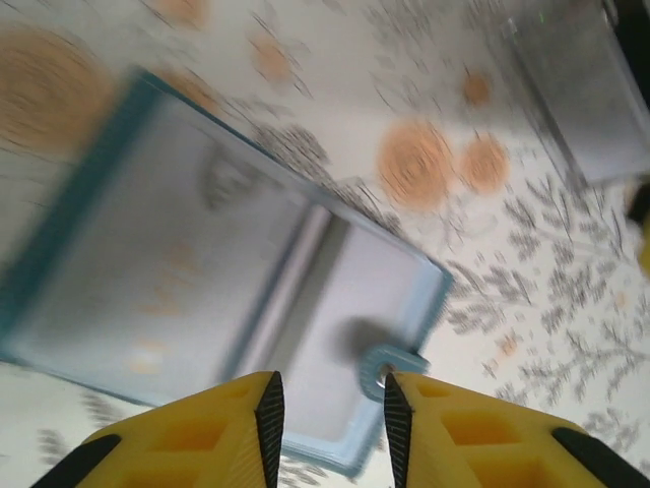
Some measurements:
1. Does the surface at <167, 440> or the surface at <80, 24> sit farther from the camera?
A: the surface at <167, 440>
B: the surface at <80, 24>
B: the surface at <80, 24>
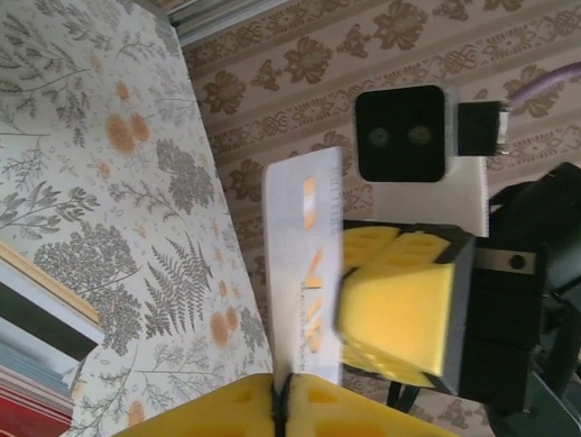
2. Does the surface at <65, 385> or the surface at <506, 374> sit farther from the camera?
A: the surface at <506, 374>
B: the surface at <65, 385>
B: the surface at <65, 385>
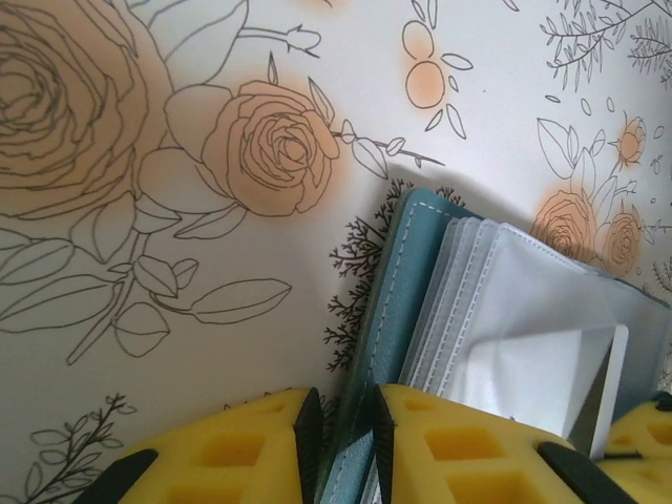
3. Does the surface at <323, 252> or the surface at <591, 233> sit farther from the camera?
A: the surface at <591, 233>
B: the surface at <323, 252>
A: the surface at <591, 233>
